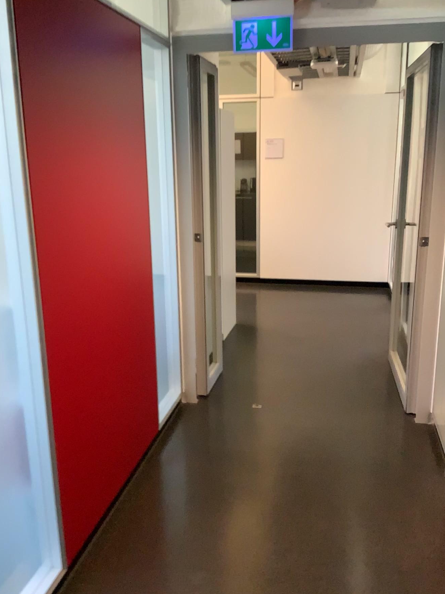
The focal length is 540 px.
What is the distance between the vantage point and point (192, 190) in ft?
10.7

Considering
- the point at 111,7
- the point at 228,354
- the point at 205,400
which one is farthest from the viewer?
the point at 228,354

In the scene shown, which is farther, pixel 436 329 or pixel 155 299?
pixel 155 299

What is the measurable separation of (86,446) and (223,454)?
974 mm

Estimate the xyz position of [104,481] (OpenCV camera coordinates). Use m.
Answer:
(-0.51, 0.79, 2.35)

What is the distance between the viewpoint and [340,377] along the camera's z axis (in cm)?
387

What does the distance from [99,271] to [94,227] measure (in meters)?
0.18

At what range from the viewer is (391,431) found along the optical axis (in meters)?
3.14

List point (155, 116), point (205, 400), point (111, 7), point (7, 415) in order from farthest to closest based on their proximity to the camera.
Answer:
point (205, 400)
point (155, 116)
point (111, 7)
point (7, 415)

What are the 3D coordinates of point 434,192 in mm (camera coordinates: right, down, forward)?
(1129, -558, 2878)

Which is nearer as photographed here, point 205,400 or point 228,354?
point 205,400

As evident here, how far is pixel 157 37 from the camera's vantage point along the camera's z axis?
9.73 ft

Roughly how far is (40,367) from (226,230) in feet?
9.67

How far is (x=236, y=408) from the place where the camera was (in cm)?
346

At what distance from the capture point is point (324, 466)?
2798 millimetres

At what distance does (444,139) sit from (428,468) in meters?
1.69

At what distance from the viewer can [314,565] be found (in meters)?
2.15

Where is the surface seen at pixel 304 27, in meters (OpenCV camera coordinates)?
(0.43, -1.41, 2.80)

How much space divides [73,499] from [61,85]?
59.5 inches

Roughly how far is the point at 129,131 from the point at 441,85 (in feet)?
5.31

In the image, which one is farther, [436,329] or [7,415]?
[436,329]

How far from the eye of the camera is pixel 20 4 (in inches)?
62.1

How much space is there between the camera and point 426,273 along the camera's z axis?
302cm
